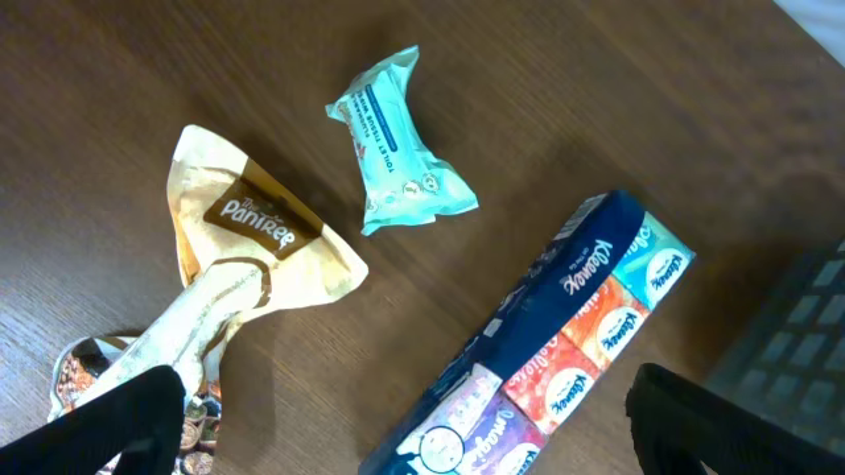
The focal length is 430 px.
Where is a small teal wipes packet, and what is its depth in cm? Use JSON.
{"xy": [415, 186], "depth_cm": 28.2}
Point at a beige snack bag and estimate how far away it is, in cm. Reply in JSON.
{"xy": [268, 263], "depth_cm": 27.1}
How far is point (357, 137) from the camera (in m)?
0.29
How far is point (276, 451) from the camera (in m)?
0.30
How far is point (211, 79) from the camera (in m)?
0.32
